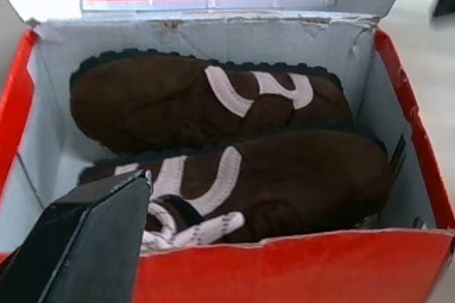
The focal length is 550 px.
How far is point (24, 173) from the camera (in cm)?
27.0
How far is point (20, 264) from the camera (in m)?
0.067
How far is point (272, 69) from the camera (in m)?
0.317
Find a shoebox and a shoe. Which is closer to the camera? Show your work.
Shoebox: at (370, 277), depth ≈ 23.9 cm
Shoe: at (138, 102), depth ≈ 29.1 cm
Compare the depths: 23.9 < 29.1
Answer: shoebox
